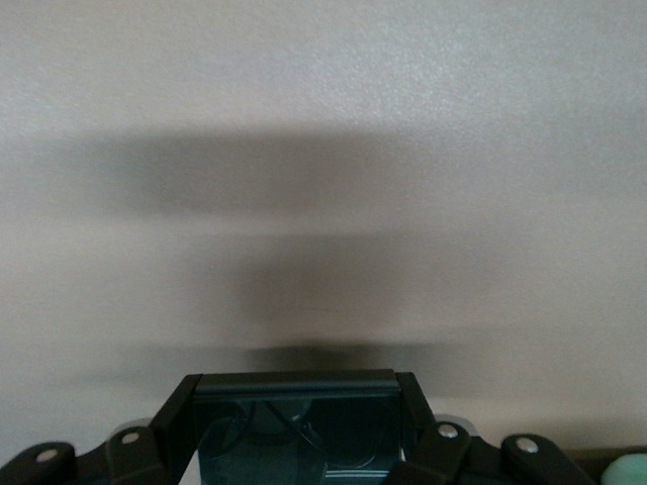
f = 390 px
Is the phone near [297, 430] out past 9 inches from the camera?
(A) No
(B) Yes
-> (A)
How far off is the spot at [310, 52] from whoever took this picture?
(A) 2.4 inches
(B) 0.5 inches
(C) 1.1 inches
(D) 5.2 inches
-> (D)
I'd like the distance from the camera to the spot at [31, 372].
(A) 10.4 inches
(B) 6.7 inches
(C) 4.3 inches
-> (B)
dist the spot at [391, 280] to the phone near [297, 430]?
(A) 2.6 inches
(B) 4.6 inches
(C) 8.2 inches
(D) 1.4 inches
-> (A)
Report the depth value at the spot at [391, 280].
(A) 6.1 inches
(B) 26.8 inches
(C) 16.4 inches
(D) 10.0 inches
-> (A)
closer to camera: the spot at [204, 389] or the spot at [453, 442]?
(A) the spot at [204, 389]
(B) the spot at [453, 442]
-> (B)
Quick one: depth of the spot at [35, 138]?
(A) 12.2 inches
(B) 5.6 inches
-> (B)
